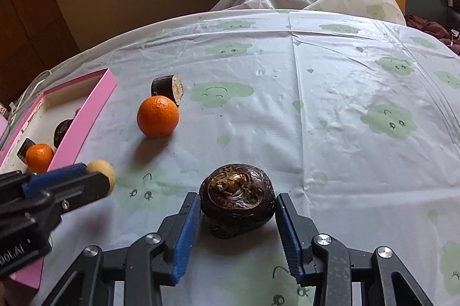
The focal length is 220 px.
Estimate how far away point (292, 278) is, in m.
0.102
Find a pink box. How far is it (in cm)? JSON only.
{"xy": [59, 104], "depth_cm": 28.1}
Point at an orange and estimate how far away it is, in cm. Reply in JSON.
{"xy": [158, 111], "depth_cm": 17.1}
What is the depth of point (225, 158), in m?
0.167
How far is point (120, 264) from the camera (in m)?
0.064
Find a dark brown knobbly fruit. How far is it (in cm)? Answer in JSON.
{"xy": [237, 198], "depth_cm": 11.5}
